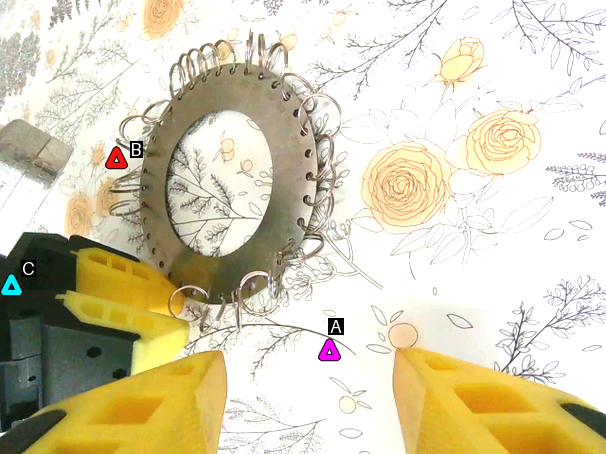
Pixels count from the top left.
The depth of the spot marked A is 0.175m.
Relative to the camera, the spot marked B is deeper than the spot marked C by 0.118m.
